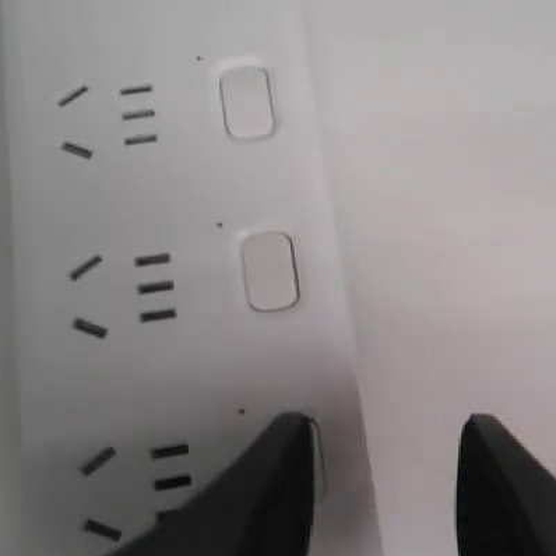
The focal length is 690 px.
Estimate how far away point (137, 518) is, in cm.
14.2
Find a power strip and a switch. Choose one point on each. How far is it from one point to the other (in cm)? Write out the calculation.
Power strip: at (180, 313), depth ≈ 15.4 cm
Switch: at (246, 97), depth ≈ 16.7 cm
Offset across the image ≈ 5.4 cm
Depth offset = 16.7 - 15.4 = 1.3 cm
Distance = √(offset across the image² + depth offset²) = √(5.4² + 1.3²) = 5.6 cm
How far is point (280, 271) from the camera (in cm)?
15.7
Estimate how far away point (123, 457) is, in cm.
14.6
